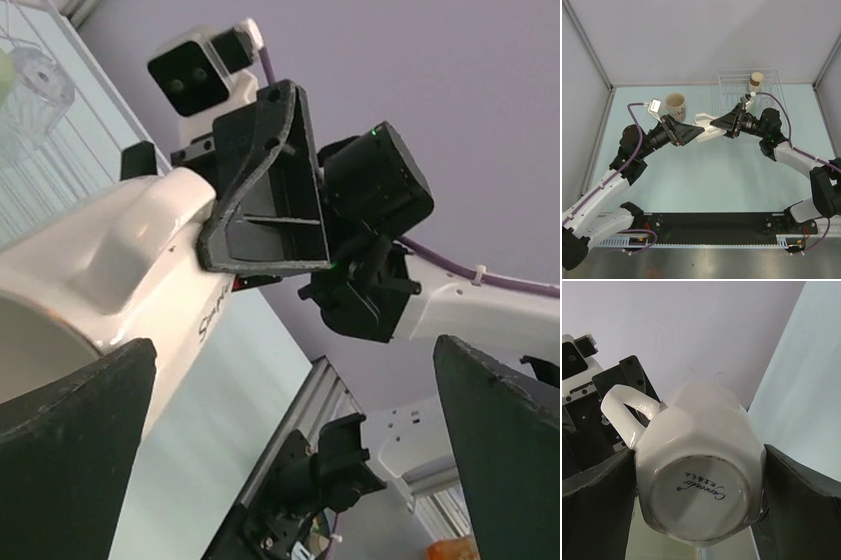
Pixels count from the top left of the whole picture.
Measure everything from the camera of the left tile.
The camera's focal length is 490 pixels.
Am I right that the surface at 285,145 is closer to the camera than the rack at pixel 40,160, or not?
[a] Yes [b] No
[a]
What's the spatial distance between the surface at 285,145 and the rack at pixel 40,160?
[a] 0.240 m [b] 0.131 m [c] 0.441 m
[c]
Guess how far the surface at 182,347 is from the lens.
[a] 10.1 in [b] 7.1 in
[b]
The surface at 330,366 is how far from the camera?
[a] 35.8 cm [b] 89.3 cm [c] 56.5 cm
[b]
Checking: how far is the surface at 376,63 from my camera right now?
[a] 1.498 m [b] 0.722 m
[b]
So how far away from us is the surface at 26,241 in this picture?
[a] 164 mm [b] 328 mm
[a]
